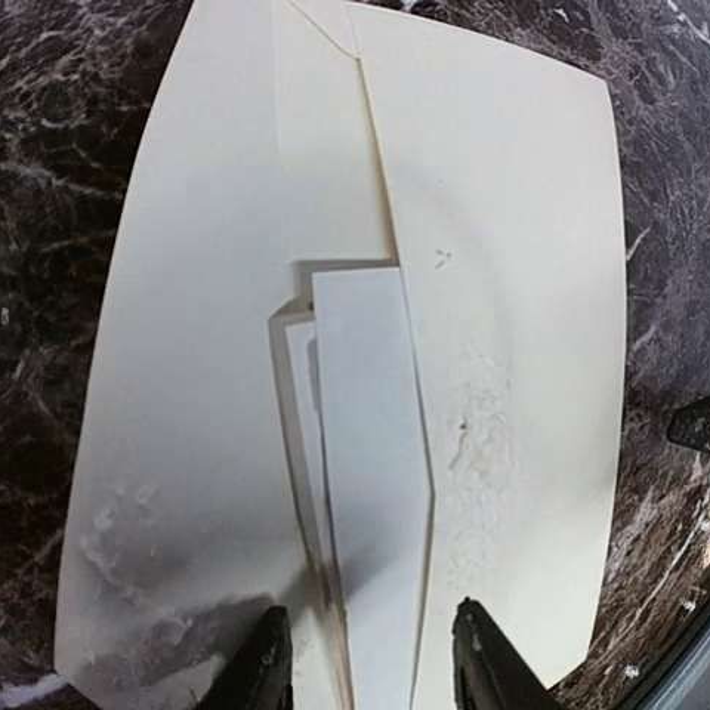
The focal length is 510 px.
**Question:** right or left: gripper position relative to the envelope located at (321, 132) in the photo?
**Answer:** right

**Question:** Should the envelope go down or up in the frame in order to reach the paper located at (373, 443)?
**Answer:** down

**Question:** Is a 0.8 in forward movement of the gripper going to undershoot the envelope with the fingertips? True or false?
**Answer:** true

